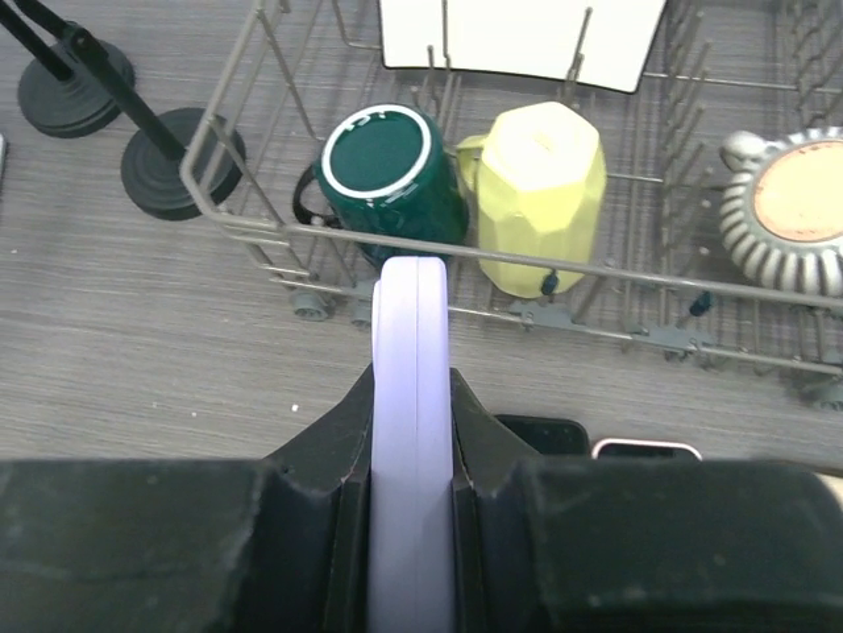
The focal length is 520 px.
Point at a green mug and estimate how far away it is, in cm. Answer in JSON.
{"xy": [385, 174], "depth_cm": 30.5}
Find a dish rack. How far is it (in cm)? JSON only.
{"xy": [754, 66], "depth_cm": 45.5}
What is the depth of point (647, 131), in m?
0.443
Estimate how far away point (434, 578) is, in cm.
7.7
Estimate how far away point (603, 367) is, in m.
0.384
